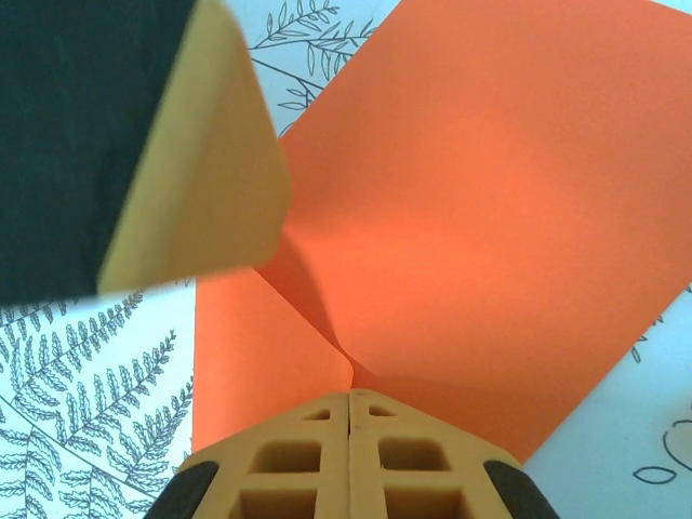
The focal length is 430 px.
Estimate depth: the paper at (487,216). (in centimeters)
10.0 cm
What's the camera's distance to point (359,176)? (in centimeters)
11.1 cm
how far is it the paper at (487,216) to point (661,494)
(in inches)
2.5 in
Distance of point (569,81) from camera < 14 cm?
yes
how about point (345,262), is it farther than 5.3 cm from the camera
yes
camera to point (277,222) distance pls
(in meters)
0.076 m
